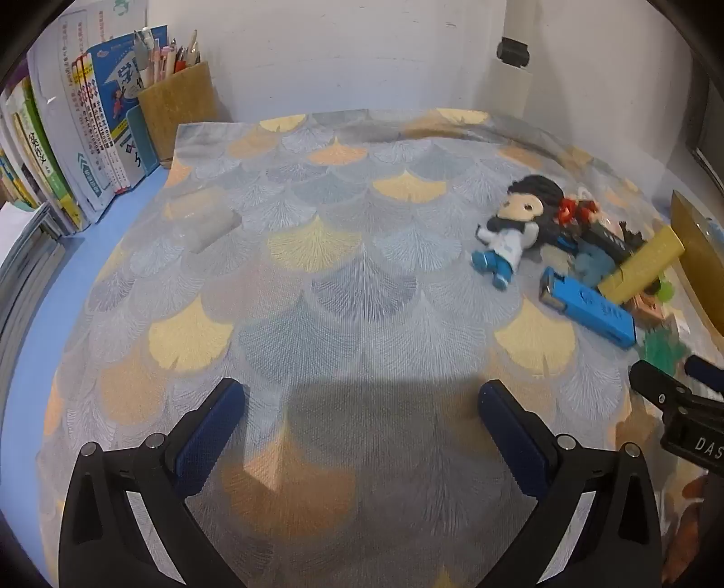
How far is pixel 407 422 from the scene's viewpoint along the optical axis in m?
0.11

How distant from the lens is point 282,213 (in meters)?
0.19

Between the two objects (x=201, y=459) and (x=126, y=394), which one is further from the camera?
(x=126, y=394)

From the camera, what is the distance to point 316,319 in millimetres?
139

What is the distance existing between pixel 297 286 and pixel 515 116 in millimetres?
279

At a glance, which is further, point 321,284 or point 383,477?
point 321,284

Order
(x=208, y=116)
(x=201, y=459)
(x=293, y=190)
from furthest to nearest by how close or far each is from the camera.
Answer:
1. (x=208, y=116)
2. (x=293, y=190)
3. (x=201, y=459)

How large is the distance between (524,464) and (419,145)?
0.838 ft

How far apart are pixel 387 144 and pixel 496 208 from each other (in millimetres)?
122

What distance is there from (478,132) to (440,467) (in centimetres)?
28.2

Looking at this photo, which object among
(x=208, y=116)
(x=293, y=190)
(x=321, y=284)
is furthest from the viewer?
(x=208, y=116)

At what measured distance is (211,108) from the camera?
24.3 centimetres

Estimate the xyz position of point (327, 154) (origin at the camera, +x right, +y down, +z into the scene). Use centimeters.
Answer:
(-3.0, -14.0, 23.6)

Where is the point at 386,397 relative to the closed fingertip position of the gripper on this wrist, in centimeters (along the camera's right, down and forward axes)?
(1.2, 0.7, -1.4)

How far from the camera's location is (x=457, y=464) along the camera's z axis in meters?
0.10

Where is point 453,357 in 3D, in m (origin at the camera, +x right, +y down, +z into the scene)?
(0.046, 0.026, 0.127)

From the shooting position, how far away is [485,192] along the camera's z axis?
19.6 cm

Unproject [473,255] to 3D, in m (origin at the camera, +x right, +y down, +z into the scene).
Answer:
(0.068, -0.028, 0.155)

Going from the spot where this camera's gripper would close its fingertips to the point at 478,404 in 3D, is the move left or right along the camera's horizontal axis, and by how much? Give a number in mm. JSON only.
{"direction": "right", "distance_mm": 54}

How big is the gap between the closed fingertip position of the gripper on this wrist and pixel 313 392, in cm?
2.4

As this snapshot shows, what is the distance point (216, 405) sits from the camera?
0.09 meters

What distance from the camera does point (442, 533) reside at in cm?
8.1

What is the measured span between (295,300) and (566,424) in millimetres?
160

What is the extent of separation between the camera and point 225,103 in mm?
278

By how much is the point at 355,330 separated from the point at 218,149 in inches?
10.19

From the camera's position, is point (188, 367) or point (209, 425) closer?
point (209, 425)

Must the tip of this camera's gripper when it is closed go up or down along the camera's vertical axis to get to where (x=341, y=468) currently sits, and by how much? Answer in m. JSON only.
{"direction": "down", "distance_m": 0.033}
